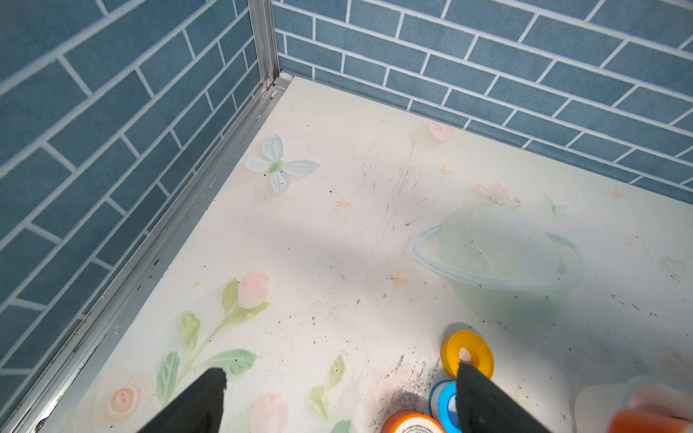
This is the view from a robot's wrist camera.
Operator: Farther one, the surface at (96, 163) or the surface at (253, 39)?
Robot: The surface at (253, 39), by depth.
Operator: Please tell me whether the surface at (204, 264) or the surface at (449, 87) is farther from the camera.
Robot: That's the surface at (449, 87).
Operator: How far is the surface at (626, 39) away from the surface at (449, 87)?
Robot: Around 8.9 in.
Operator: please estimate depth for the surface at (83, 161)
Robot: Somewhere near 10.4 in.
